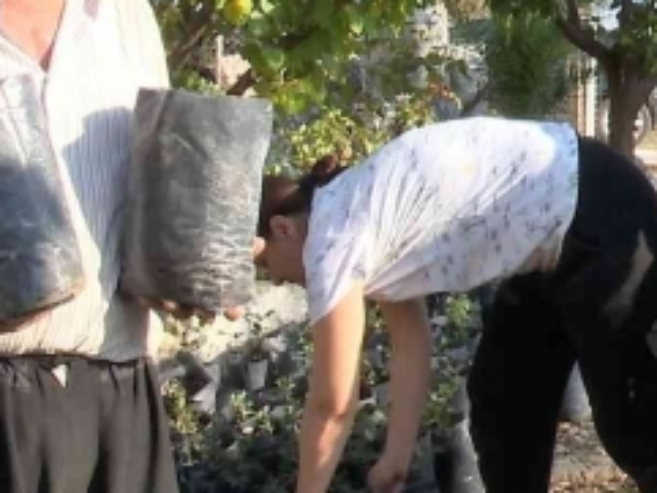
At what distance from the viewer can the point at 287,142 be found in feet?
20.1

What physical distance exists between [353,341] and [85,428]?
2.27 feet

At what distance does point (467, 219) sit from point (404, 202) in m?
0.12

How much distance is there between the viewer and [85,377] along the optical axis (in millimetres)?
1652

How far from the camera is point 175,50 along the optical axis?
3519mm

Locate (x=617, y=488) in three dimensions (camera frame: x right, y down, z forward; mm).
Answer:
(813, 683, 3719)

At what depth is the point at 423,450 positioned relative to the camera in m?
3.25

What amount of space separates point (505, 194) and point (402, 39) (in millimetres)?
3127

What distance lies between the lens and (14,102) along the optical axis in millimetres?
1485

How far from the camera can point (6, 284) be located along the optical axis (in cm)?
143

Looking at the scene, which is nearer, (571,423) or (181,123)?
(181,123)

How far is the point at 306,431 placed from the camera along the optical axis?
2.36 meters

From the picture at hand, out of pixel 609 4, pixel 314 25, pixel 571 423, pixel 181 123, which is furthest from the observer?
pixel 609 4

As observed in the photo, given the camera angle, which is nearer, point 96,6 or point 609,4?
point 96,6

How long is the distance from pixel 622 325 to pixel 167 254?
3.67 feet

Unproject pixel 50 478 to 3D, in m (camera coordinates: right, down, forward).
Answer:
(-0.34, 0.29, 1.62)

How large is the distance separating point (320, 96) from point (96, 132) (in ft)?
6.50

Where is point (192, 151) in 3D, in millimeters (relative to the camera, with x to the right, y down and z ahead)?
(-168, -118, 1605)

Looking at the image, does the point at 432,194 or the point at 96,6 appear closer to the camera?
the point at 96,6

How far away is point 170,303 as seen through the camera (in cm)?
165

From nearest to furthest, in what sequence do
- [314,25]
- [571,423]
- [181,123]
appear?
[181,123]
[314,25]
[571,423]

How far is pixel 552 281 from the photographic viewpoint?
8.10 ft

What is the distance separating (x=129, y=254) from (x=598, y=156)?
3.83 ft
